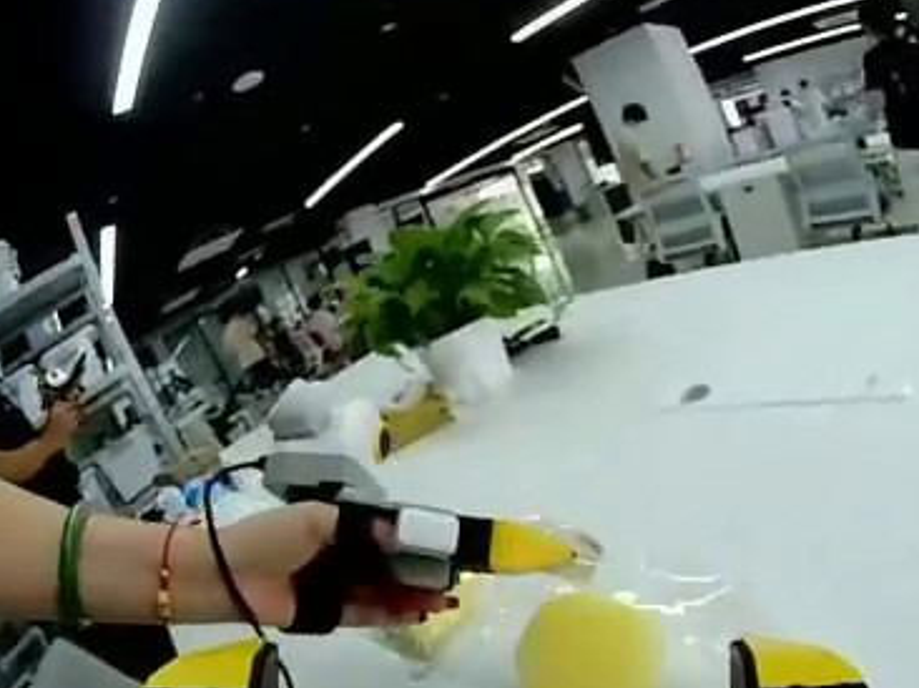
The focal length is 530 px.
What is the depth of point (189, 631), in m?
0.58
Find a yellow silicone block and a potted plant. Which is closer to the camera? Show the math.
Yellow silicone block: at (586, 651), depth: about 26.1 cm
Potted plant: at (435, 292), depth: about 81.2 cm
Compare the depths: 26.1 < 81.2
Closer to the camera: yellow silicone block
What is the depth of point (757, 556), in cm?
33.3
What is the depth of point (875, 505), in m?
0.31
